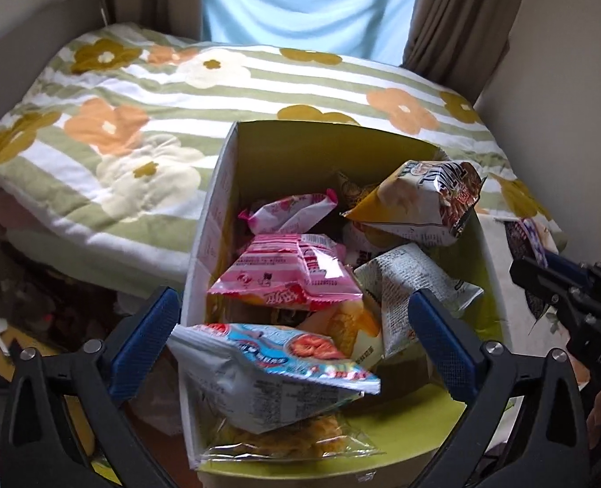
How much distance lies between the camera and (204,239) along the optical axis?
0.194 metres

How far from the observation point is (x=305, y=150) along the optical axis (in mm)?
293

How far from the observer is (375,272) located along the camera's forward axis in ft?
0.776

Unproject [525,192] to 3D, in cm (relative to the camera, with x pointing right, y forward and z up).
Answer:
(82.8, 73.4, 15.8)

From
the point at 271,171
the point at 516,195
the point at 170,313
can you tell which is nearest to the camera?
the point at 170,313

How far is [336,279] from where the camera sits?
0.212 meters

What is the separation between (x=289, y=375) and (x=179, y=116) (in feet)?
2.529

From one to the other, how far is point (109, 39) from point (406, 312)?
4.427ft

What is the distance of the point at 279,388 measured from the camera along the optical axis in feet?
0.410

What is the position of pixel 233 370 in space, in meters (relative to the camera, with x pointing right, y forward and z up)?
(-0.034, 0.129, -0.067)

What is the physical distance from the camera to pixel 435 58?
1057 millimetres

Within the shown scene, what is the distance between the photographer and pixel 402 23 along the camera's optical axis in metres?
1.026

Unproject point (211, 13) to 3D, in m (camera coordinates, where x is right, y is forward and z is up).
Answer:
(-0.460, 0.973, 1.177)

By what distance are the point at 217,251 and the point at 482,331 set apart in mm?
257

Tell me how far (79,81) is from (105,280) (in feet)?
2.266

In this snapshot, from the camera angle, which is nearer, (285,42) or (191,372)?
(191,372)

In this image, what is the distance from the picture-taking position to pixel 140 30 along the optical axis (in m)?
0.791

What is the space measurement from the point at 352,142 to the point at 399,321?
0.666 ft

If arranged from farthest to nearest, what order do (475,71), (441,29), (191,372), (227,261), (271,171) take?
(475,71)
(441,29)
(271,171)
(227,261)
(191,372)

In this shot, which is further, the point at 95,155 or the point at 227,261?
the point at 95,155

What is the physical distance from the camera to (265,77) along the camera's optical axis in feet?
2.695

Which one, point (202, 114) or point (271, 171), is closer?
point (271, 171)

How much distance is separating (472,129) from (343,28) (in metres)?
0.841
